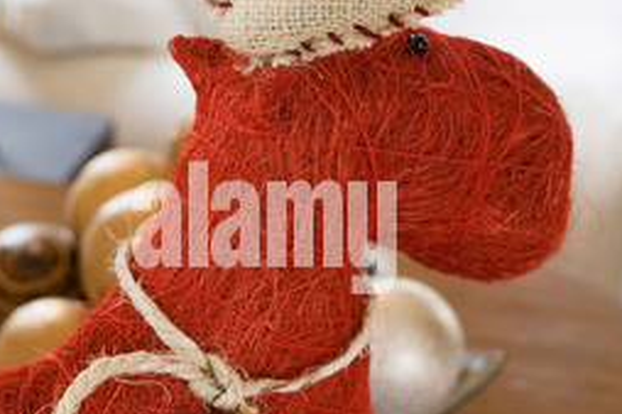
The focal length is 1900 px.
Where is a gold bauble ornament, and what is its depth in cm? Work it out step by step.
Pixel: (116, 233)
Opposite edges: (84, 292), (150, 182)
Span in pixels = sqrt((150 - 84)^2 + (292 - 182)^2) = 128 px
Actual span: about 5.5 cm
Depth = focal length * actual span / span in pixels = 1900 * 5.5 / 128 = 81.6 cm
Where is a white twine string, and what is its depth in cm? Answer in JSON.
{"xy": [211, 393], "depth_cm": 55.3}
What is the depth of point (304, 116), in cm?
54.5
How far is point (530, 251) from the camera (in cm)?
59.4
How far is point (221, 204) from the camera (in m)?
0.550
